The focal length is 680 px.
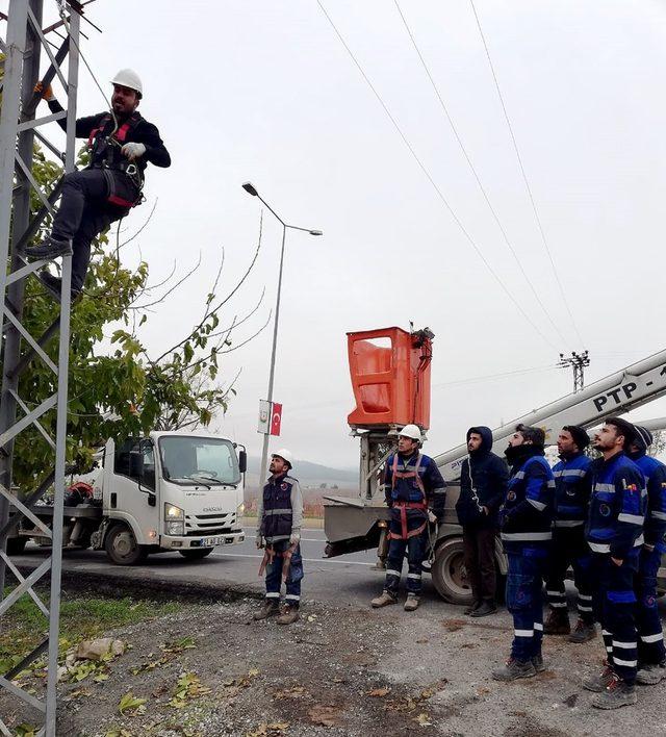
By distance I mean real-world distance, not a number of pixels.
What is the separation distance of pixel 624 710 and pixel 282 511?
146 inches

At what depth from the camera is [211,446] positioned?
41.1 feet

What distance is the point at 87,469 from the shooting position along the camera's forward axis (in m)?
9.53

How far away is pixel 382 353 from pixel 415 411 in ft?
2.88

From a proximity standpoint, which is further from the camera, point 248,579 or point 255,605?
point 248,579

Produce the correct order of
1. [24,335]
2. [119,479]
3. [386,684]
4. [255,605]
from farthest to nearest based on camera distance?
[119,479] → [255,605] → [386,684] → [24,335]

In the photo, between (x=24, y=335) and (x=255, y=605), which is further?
(x=255, y=605)

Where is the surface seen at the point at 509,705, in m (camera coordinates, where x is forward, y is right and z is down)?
(4.76, 1.23, 2.35)

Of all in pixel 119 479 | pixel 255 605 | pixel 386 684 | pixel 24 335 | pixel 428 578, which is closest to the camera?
pixel 24 335

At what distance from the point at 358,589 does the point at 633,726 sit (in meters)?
4.78

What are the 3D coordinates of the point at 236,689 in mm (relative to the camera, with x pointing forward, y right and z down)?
(5270, -744, 2481)

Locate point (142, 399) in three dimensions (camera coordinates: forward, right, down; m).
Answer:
(7.45, -2.09, 0.34)

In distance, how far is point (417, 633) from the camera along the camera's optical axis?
255 inches

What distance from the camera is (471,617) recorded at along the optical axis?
7004mm

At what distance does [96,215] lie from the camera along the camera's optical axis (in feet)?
16.5

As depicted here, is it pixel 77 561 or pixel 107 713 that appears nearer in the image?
pixel 107 713

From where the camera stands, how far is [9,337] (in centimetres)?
482

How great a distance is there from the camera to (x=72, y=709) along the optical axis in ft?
17.8

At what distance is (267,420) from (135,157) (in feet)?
38.3

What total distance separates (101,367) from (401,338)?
3.56 metres

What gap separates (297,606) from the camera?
7.13 meters

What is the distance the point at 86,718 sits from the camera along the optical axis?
17.1ft

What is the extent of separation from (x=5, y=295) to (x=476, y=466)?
15.7 ft
